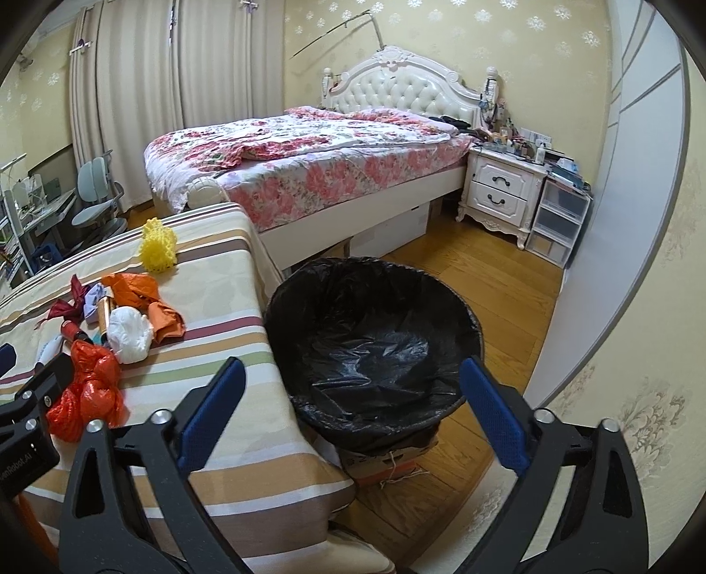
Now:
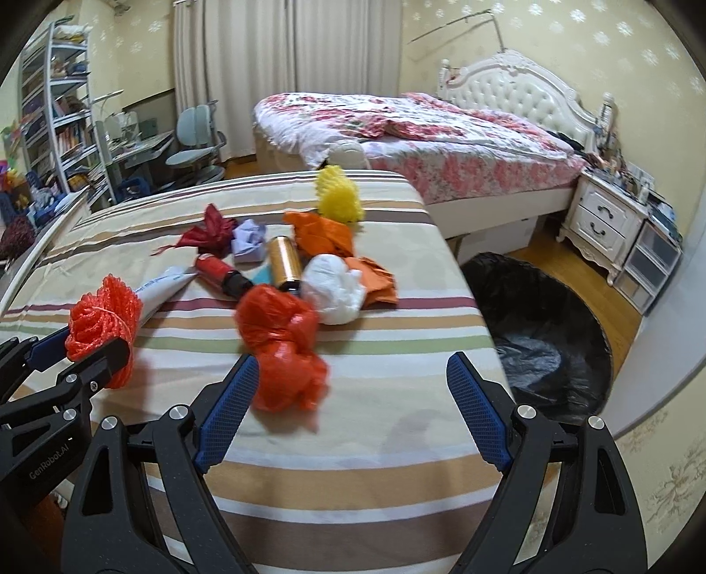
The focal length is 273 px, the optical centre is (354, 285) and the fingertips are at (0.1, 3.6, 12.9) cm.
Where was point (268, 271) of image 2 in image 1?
[100, 327]
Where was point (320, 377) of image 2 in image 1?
[119, 405]
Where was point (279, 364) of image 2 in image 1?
[87, 399]
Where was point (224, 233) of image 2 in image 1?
[80, 300]
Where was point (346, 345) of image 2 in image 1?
[143, 378]
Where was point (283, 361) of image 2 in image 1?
[89, 396]
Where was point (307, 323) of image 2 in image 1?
[106, 365]
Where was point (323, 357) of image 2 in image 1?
[126, 390]
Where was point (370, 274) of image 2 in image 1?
[160, 315]
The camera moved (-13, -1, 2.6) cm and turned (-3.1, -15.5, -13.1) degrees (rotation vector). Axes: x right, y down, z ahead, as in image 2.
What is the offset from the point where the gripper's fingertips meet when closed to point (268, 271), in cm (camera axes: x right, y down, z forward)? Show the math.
Same point in image 1: (100, 327)
Lens distortion: too large to triangulate
Estimated depth ≈ 22.9 cm
Right of the camera ≈ -7.5 cm
Down from the camera ≈ -1.2 cm
Offset = (right, down, depth) - fingertips = (-7.5, -1.2, 22.9) - (0.1, 3.6, 12.9) = (-7.6, -4.8, 10.0) cm
Between the fingers? no
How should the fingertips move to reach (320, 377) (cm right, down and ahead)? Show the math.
Same point in image 1: (119, 405)
Lens distortion: too large to triangulate
Estimated depth ≈ 15.2 cm
Right of the camera ≈ -2.0 cm
Down from the camera ≈ 5.4 cm
Offset = (right, down, depth) - fingertips = (-2.0, 5.4, 15.2) - (0.1, 3.6, 12.9) = (-2.1, 1.8, 2.3) cm
Between the fingers? no
